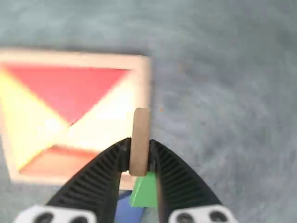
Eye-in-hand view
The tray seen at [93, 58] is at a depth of 15.9 cm.
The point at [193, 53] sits 16.1 cm from the camera.
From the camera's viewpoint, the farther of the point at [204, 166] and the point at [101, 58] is the point at [204, 166].
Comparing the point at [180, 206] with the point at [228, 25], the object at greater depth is the point at [228, 25].
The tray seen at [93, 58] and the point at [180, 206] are 12.0 cm apart.
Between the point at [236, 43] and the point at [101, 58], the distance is 10.1 cm.
